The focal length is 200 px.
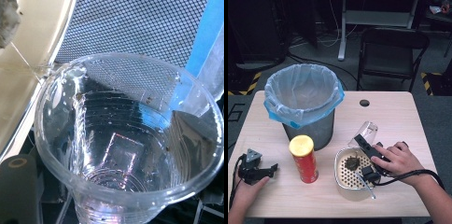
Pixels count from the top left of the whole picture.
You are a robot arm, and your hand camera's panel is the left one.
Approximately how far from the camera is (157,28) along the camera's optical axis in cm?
20.5

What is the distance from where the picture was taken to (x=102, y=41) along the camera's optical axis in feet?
0.766

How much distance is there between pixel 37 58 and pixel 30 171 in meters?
0.065

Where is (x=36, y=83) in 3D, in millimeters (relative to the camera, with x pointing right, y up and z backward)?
(-40, 15, -105)

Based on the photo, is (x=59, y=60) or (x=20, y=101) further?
(x=59, y=60)

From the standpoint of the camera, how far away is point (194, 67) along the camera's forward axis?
0.647 ft

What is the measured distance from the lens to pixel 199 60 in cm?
19.3

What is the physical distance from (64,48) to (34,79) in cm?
17.2

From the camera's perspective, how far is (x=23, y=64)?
4.08 inches

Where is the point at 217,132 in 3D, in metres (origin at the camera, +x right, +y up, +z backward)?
(0.043, -0.008, -0.083)

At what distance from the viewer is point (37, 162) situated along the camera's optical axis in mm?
73

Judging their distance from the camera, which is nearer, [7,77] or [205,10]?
[7,77]

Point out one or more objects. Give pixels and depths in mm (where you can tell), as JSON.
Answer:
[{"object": "blue bag", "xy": [211, 37], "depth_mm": 184}, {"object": "cup", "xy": [127, 135]}]

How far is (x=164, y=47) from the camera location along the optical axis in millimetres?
210

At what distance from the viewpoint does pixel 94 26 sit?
8.91 inches

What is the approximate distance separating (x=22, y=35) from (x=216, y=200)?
0.116m

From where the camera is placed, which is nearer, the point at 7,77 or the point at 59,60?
the point at 7,77

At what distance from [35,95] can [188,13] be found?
0.555 ft
